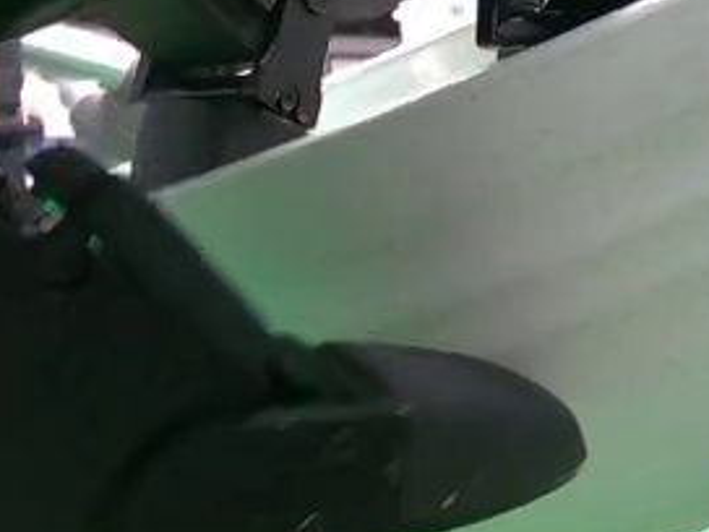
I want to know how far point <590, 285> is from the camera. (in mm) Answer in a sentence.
It's about 112 millimetres away.
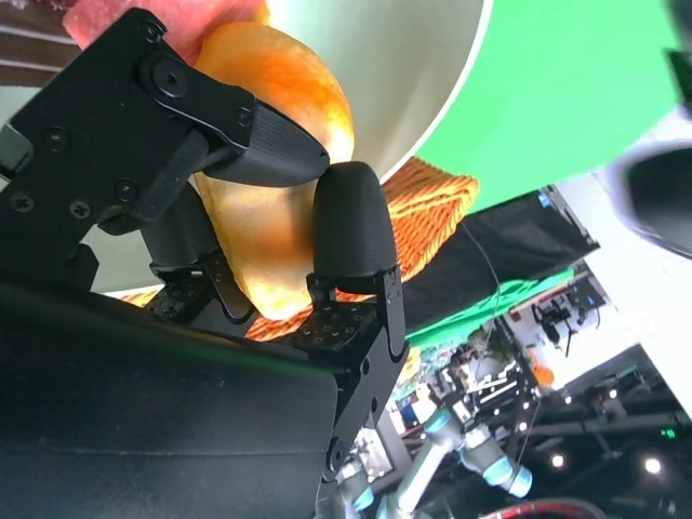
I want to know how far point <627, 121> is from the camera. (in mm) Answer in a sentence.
It's about 590 millimetres away.
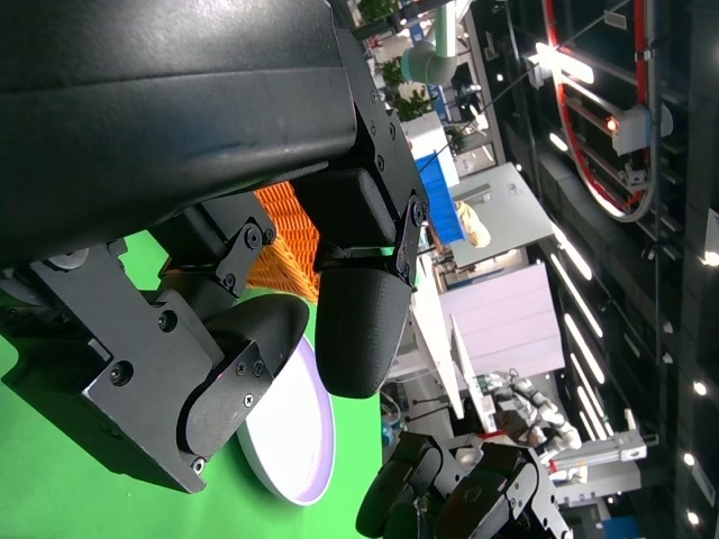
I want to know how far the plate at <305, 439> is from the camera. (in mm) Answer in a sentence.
It's about 516 millimetres away.
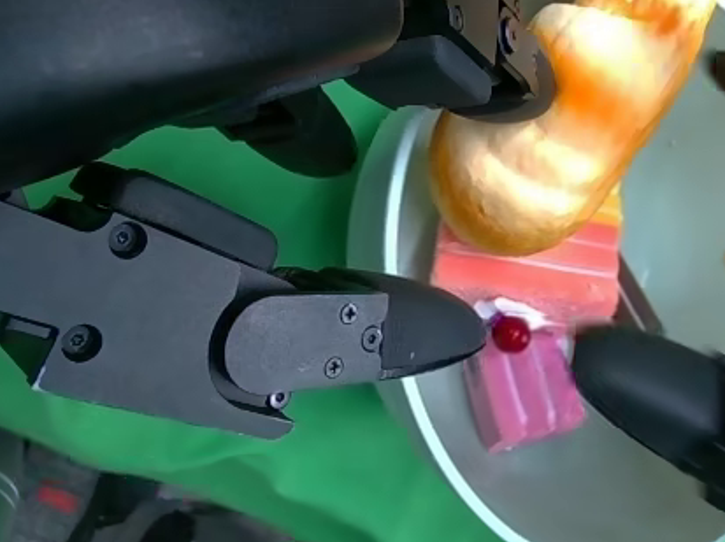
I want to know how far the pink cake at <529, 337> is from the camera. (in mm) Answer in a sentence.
It's about 241 millimetres away.
